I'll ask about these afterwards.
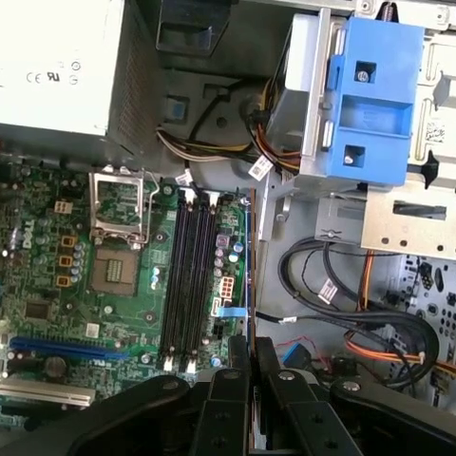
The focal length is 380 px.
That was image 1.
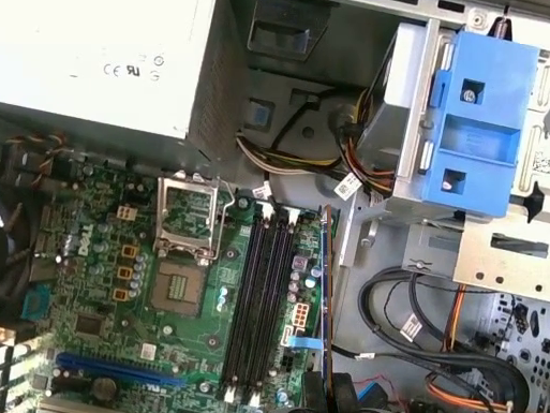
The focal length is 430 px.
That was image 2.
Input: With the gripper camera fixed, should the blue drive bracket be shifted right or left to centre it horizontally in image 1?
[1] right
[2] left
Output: 2
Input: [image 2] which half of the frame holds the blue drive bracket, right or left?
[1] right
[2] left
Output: 1
